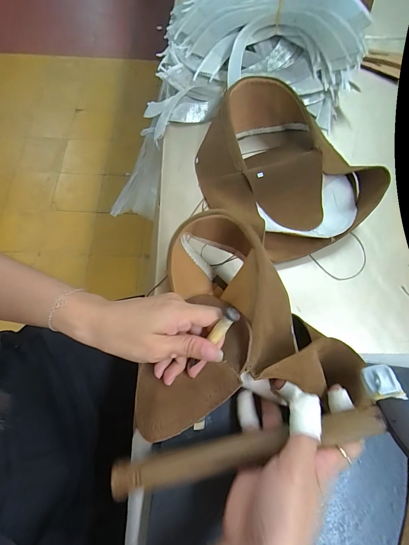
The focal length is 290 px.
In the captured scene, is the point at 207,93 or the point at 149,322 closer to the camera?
the point at 149,322

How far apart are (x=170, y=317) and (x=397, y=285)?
0.30m

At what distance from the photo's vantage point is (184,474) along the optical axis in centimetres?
24.7

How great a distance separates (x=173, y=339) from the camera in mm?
256

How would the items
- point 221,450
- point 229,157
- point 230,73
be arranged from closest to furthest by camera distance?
point 221,450, point 229,157, point 230,73

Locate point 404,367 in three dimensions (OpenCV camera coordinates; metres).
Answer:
(0.220, 0.105, 0.322)

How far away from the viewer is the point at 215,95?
456mm

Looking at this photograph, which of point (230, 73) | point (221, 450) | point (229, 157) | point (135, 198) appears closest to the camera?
point (221, 450)

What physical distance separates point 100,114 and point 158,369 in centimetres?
157.8

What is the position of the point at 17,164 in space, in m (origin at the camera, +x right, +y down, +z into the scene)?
(-0.869, -0.503, 1.363)

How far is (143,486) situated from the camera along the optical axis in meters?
0.26

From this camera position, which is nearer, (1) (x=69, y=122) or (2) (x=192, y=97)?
(2) (x=192, y=97)

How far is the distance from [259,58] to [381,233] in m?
0.32

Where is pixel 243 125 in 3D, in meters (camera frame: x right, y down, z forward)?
(0.060, -0.227, 0.454)

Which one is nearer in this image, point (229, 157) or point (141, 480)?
point (141, 480)

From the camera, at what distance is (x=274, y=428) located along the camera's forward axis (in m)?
0.25

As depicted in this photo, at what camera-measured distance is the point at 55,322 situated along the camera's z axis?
261 millimetres

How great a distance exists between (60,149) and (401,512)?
61.45 inches

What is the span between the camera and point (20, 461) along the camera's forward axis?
0.30 metres

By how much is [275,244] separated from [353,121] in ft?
0.94

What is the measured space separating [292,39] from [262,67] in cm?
5.4

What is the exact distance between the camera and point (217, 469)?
23.9cm

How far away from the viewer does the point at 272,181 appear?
40.4 centimetres
